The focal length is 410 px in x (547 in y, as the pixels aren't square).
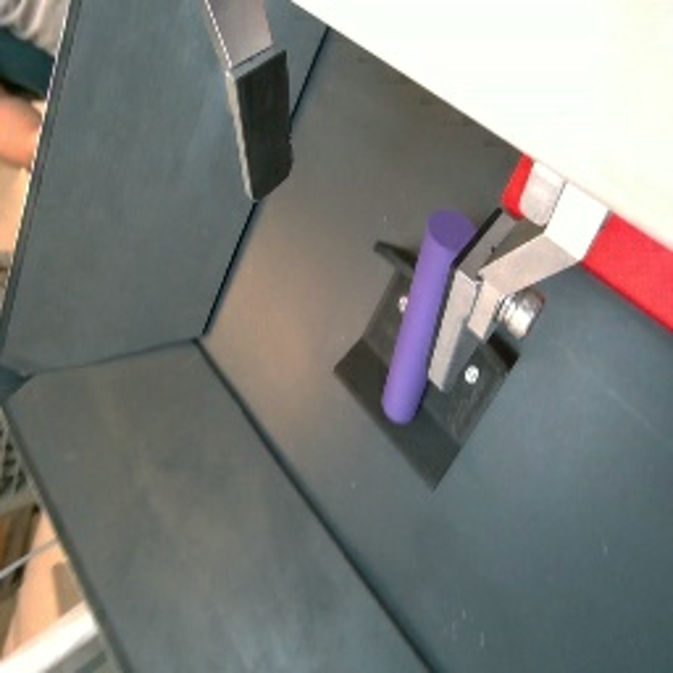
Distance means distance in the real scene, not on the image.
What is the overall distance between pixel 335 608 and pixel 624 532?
0.253m

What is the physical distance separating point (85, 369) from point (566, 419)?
0.521 metres

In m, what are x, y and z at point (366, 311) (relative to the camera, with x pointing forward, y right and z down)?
(0.403, 0.037, -0.018)

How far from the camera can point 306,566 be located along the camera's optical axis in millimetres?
416

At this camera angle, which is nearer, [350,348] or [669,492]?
[669,492]

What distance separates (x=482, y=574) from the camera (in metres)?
0.362

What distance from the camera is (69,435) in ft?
1.536

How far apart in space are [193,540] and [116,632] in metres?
0.090

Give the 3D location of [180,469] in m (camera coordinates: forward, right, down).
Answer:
(0.453, -0.165, 0.111)

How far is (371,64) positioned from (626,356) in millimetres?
286

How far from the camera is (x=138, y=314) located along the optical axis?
488 millimetres

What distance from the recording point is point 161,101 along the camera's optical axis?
40.7cm

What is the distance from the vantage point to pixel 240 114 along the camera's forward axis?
0.141m

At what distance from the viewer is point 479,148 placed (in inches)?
13.59

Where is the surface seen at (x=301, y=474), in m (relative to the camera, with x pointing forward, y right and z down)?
(0.453, -0.031, 0.115)

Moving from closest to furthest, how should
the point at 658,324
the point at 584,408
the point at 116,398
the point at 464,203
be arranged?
the point at 658,324 < the point at 584,408 < the point at 464,203 < the point at 116,398

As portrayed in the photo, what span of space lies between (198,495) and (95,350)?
194 mm

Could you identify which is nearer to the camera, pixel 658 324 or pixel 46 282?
pixel 658 324

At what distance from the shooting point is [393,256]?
0.319 m

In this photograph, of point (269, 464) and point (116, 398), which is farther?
point (116, 398)

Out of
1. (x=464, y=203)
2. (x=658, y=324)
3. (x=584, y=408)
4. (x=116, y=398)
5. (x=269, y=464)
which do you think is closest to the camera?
(x=658, y=324)

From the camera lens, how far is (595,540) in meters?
0.319
